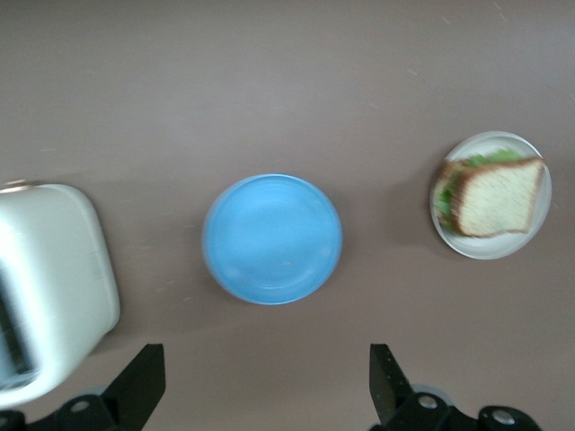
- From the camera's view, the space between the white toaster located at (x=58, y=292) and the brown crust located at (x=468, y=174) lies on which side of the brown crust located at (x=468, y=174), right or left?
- Left
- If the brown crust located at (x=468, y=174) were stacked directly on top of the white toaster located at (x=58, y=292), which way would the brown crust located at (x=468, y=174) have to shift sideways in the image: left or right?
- Left
